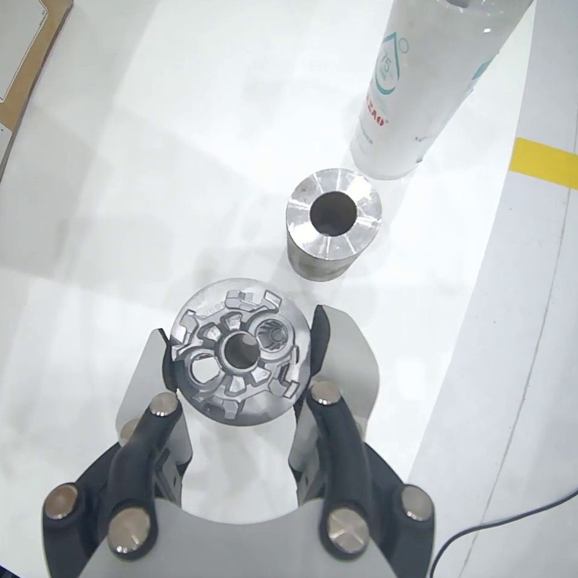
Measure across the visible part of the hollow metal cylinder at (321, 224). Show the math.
Actual size ≈ 3.7 cm
Edges: (286, 224), (380, 224)
Size in pixels = 380 − 286 = 94 px
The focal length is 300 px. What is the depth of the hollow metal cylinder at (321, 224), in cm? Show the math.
Distance from the camera = focal length × actual size / size in pixels = 300 × 3.7 / 94 = 11.8 cm
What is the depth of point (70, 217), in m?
0.20
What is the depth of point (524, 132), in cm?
72.4
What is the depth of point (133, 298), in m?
0.19
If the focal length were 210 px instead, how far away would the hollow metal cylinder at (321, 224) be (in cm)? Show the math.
Distance from the camera = focal length × actual size / size in pixels = 210 × 3.7 / 94 = 8.3 cm
